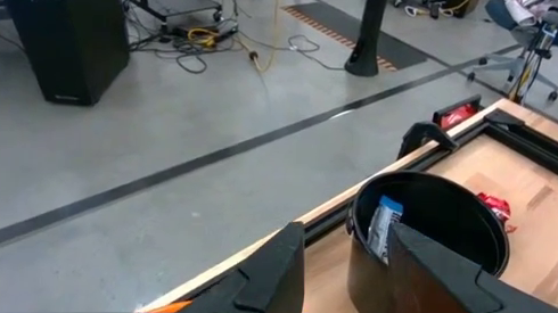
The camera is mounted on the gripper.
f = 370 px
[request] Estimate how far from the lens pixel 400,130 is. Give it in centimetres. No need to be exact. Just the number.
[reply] 216
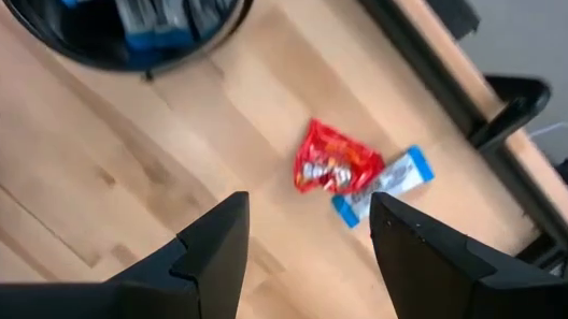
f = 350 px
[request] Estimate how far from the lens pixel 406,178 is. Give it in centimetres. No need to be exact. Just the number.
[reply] 31
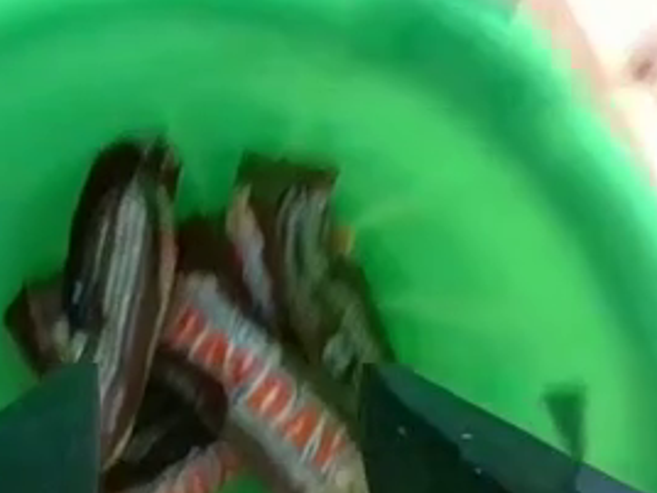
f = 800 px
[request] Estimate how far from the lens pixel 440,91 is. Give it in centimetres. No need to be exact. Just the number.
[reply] 12
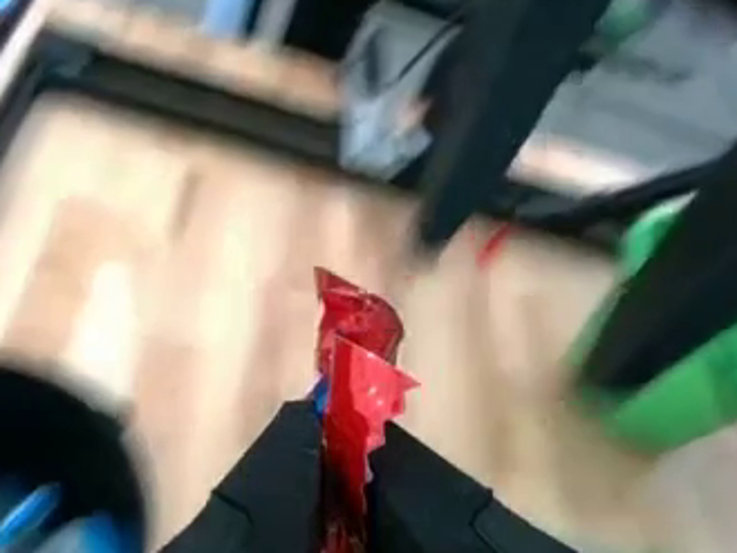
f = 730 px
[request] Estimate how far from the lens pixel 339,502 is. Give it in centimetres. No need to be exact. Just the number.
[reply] 9
